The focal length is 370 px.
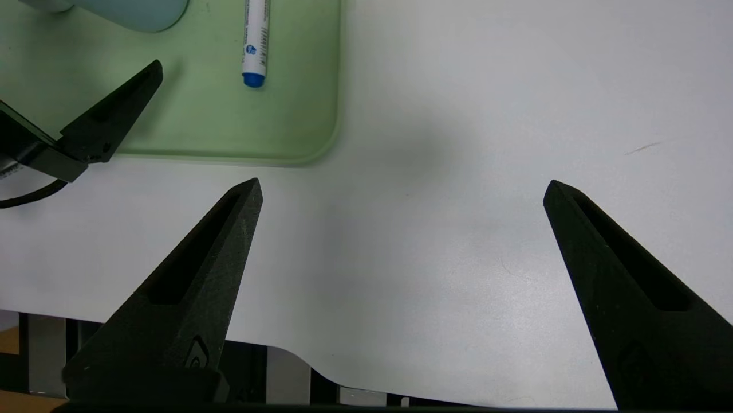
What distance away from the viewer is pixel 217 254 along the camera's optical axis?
9.0 centimetres

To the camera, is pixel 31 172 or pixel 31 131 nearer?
pixel 31 131

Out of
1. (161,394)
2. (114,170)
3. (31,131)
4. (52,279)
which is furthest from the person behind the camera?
(52,279)

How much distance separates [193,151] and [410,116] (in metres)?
0.169

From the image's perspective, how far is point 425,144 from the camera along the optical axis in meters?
0.260

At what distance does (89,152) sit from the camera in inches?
8.84

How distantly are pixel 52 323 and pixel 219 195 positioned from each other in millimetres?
347

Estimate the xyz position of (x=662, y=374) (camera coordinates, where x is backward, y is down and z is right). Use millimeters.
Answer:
(-64, 29, 51)

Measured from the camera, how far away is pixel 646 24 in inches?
9.08

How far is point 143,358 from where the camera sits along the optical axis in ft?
0.216

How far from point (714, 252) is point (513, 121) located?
0.150 meters

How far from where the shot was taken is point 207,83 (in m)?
0.282

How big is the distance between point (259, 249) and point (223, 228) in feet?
0.642

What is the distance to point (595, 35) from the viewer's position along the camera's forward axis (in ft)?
0.774

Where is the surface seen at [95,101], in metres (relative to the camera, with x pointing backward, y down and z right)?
(-0.300, -0.087, -0.223)

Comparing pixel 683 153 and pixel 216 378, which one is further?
pixel 683 153

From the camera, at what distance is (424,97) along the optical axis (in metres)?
0.257

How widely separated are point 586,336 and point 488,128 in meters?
0.157

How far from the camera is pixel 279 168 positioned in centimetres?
27.9

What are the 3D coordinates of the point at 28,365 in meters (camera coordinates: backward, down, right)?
(-0.465, 0.197, -0.429)

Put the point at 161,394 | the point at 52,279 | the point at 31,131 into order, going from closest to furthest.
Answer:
the point at 161,394
the point at 31,131
the point at 52,279

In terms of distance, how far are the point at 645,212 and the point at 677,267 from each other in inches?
1.61
